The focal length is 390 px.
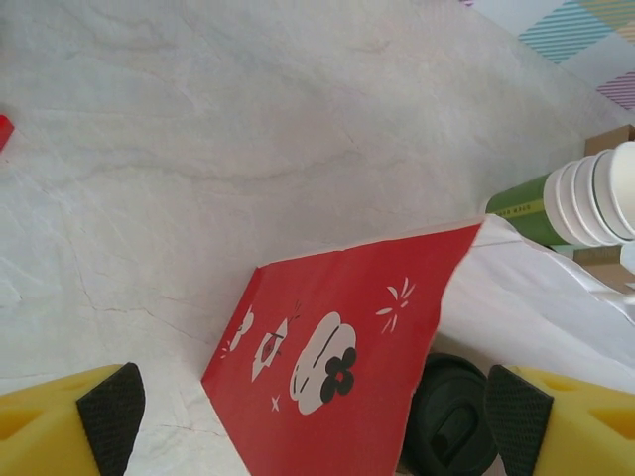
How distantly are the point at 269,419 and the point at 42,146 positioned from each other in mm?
272

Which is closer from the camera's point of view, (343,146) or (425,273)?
(425,273)

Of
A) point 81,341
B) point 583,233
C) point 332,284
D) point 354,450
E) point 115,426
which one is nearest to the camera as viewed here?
point 115,426

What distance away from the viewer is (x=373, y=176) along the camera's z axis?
41.6cm

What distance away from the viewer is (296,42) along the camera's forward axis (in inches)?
15.79

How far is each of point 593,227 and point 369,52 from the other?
0.952 feet

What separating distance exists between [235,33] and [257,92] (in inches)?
2.44

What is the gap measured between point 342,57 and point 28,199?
0.327 meters

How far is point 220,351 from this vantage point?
0.310 meters

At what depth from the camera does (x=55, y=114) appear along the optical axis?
303mm

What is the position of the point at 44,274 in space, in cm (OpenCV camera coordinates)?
(-19.7, 2.6, 28.4)

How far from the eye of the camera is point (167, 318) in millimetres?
314

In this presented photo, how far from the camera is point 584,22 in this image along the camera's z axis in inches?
19.83

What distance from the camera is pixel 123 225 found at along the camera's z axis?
0.311 m

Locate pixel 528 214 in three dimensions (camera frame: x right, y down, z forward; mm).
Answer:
(223, -25, 399)

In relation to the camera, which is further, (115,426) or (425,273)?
(425,273)

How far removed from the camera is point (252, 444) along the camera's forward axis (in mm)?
172

